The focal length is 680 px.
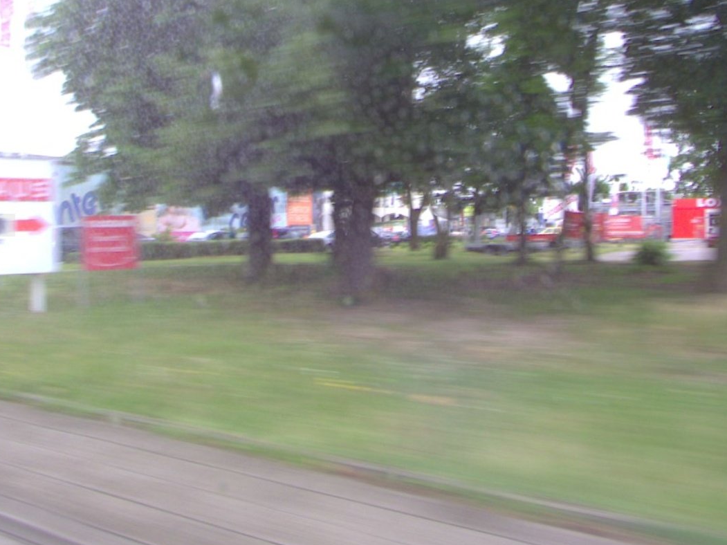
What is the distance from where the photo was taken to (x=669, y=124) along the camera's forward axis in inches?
506

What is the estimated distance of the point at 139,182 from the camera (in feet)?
55.0

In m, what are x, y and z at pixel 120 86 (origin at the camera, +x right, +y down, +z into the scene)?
(-5.14, -3.78, 13.89)

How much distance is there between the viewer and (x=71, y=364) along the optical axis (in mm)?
6746

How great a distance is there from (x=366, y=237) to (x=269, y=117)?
3504 millimetres

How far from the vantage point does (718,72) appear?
41.4ft

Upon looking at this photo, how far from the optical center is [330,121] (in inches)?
322

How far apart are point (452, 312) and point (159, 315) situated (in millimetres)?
5031

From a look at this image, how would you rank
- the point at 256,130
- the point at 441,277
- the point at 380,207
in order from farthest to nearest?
the point at 441,277 > the point at 380,207 > the point at 256,130

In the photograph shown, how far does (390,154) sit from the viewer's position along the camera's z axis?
9.64 metres

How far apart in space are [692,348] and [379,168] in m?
5.48

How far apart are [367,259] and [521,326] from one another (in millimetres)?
3163

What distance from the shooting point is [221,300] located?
13585mm

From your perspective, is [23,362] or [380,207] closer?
[23,362]

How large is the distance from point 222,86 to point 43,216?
5.16m

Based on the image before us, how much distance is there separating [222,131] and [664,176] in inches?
3086

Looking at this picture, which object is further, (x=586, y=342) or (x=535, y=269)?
(x=535, y=269)

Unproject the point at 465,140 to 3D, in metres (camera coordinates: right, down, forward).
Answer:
(1.73, -2.18, 11.67)

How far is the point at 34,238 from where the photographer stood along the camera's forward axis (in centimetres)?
1199

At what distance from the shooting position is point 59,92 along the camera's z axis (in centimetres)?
1574

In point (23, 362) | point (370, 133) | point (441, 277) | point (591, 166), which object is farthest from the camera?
point (591, 166)

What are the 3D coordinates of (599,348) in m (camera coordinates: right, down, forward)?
(2.69, 0.83, 8.00)

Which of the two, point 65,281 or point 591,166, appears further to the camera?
point 591,166
